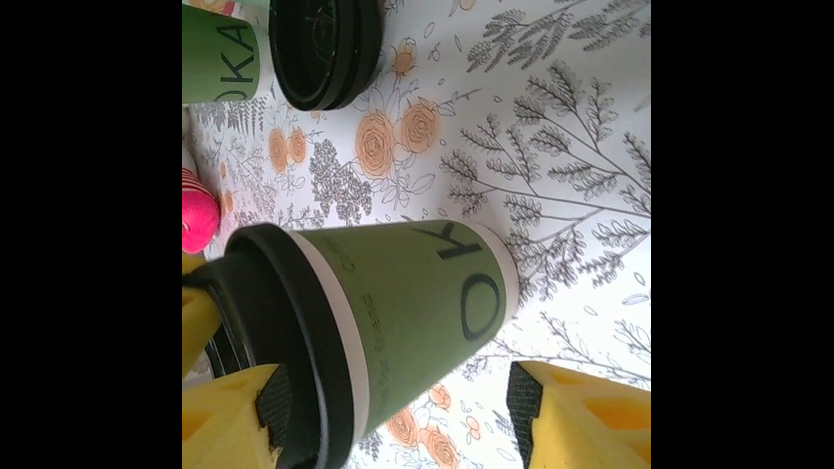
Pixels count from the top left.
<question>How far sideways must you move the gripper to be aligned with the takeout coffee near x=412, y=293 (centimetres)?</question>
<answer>0.5 centimetres to the right</answer>
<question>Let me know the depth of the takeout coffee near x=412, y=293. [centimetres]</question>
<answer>12.8 centimetres</answer>
